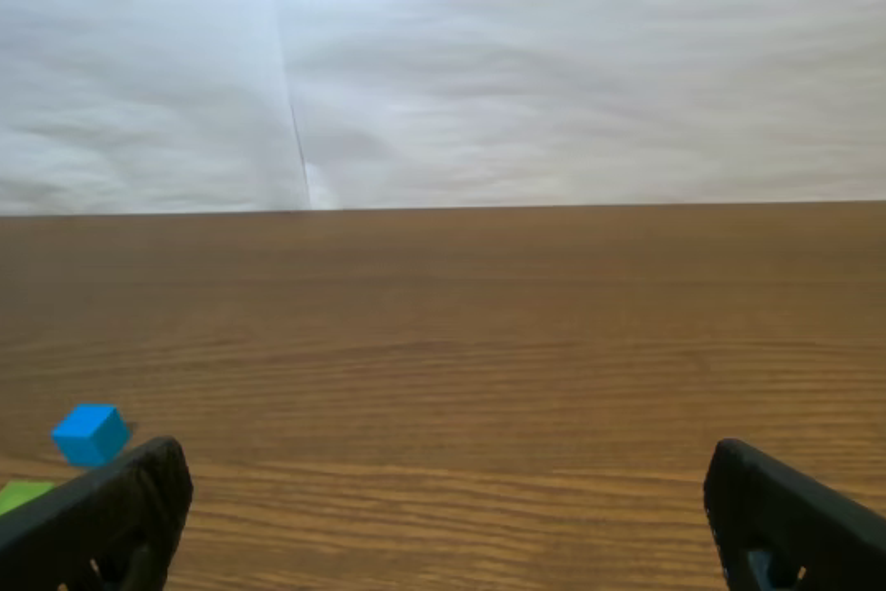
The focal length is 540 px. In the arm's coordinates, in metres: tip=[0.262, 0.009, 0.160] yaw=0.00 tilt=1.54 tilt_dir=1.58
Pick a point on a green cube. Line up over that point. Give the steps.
Green cube: pixel (15, 486)
Spot straight below the gripper: below the picture
Gap right in the picture ≈ -0.241 m
Gap up in the picture ≈ 0.120 m
Picture right, in the arm's axes = (cos(yaw), sin(yaw)) = (cos(0.00), sin(0.00)) = (1.000, 0.000)
Picture up, in the arm's axes = (-sin(yaw), cos(yaw)) = (0.000, 1.000)
Move = gap right · picture right + gap up · picture up = -0.241 · (1.000, 0.000) + 0.120 · (0.000, 1.000) = (-0.241, 0.120) m
Goal = tip + move = (0.262, 0.009) + (-0.241, 0.120) = (0.021, 0.129) m
Distance to move = √((-0.241)² + 0.120²) = 0.269 m
Lined up before the move (within 0.02 m)? 0.269 ≥ 0.02, so no
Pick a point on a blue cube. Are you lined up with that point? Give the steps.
Blue cube: pixel (92, 434)
Spot straight below the gripper: below the picture
Gap right in the picture ≈ -0.224 m
Gap up in the picture ≈ 0.160 m
Picture right, in the arm's axes = (cos(yaw), sin(yaw)) = (cos(0.00), sin(0.00)) = (1.000, 0.000)
Picture up, in the arm's axes = (-sin(yaw), cos(yaw)) = (0.000, 1.000)
Move = gap right · picture right + gap up · picture up = -0.224 · (1.000, 0.000) + 0.160 · (0.000, 1.000) = (-0.224, 0.160) m
Goal = tip + move = (0.262, 0.009) + (-0.224, 0.160) = (0.038, 0.169) m
Distance to move = √((-0.224)² + 0.160²) = 0.275 m
Lined up (within 0.02 m)? 0.275 ≥ 0.02, so no
